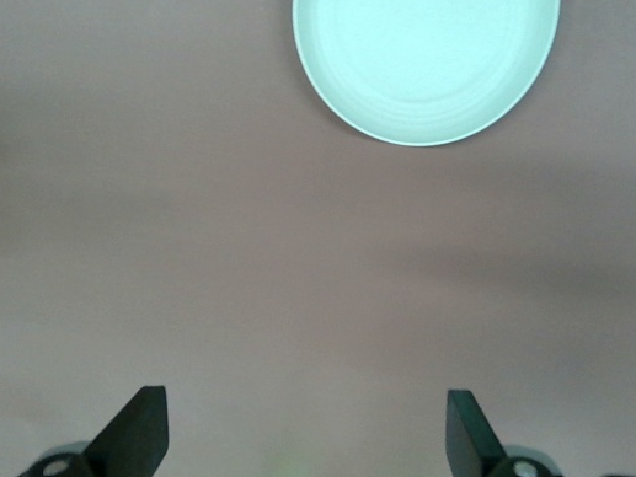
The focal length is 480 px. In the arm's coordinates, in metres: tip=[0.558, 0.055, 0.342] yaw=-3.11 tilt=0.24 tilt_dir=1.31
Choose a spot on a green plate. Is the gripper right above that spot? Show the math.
Green plate: pixel (427, 33)
Going straight down, the gripper lands at: (351, 173)
Offset right in the picture ≈ 0.069 m
Offset up in the picture ≈ 0.132 m
Picture right, in the arm's axes = (cos(yaw), sin(yaw)) = (cos(-3.11), sin(-3.11)) = (-1.000, -0.032)
Picture up, in the arm's axes = (-sin(yaw), cos(yaw)) = (0.032, -1.000)
Move = offset right · picture right + offset up · picture up = 0.069 · (-1.000, -0.032) + 0.132 · (0.032, -1.000) = (-0.065, -0.134) m
Target = tip + move = (0.558, 0.055) + (-0.065, -0.134) = (0.493, -0.079) m
Distance to move = √((-0.065)² + (-0.134)²) = 0.149 m
Lined up (within 0.02 m)? 0.149 ≥ 0.02, so no
